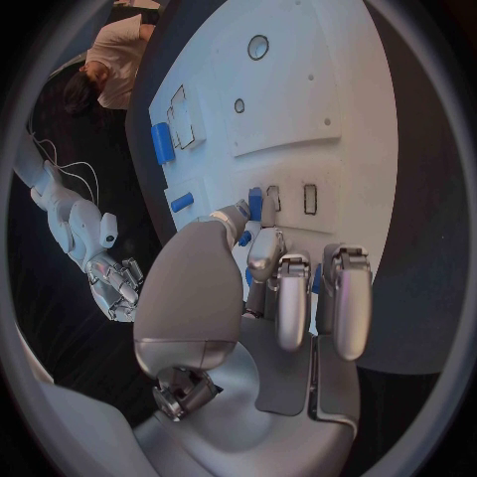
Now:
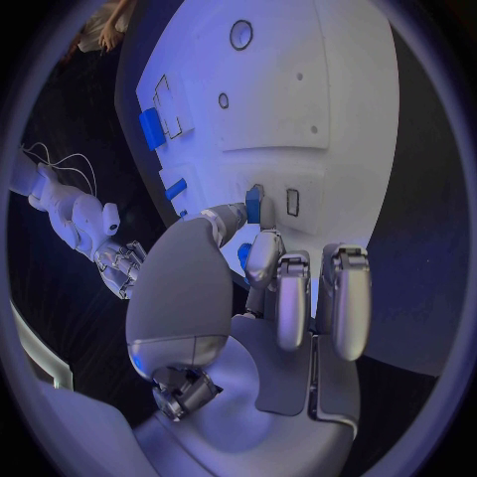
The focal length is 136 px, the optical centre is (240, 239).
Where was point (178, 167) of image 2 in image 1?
[185, 182]
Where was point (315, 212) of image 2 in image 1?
[333, 206]
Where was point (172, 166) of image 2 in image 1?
[179, 182]
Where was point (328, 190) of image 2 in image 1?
[344, 181]
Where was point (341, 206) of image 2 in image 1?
[358, 196]
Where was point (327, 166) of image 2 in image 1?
[341, 157]
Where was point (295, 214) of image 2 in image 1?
[313, 212]
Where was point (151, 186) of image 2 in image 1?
[154, 210]
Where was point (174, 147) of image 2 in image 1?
[182, 163]
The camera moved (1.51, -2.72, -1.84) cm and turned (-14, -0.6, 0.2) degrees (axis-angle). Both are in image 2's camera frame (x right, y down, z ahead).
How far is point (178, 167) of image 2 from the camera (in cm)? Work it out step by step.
Same point in image 1: (185, 182)
Lens distortion: too large to triangulate
Depth by eye ≈ 20.3 cm
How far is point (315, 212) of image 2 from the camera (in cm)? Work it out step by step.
Same point in image 1: (333, 206)
Lens distortion: too large to triangulate
Depth by eye ≈ 10.9 cm
